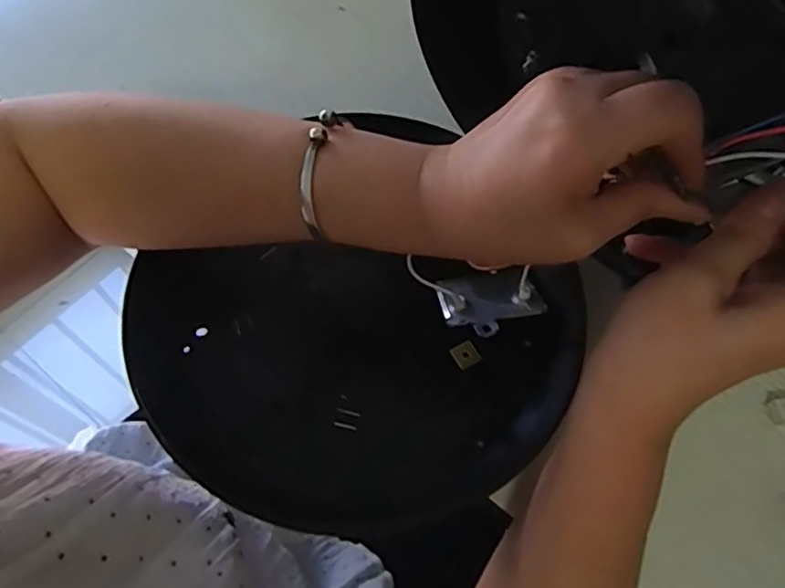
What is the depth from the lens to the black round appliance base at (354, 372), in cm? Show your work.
Edge pixels: (122, 346), (576, 386)
True span across the line of sight ≈ 27.5 cm
Span in pixels = √((576 − 122)² + (386 − 346)²) = 456 px
Focal length ≈ 590 px
Distance from the camera = focal length × true span / span in pixels = 590 × 27.5 / 456 = 35.6 cm
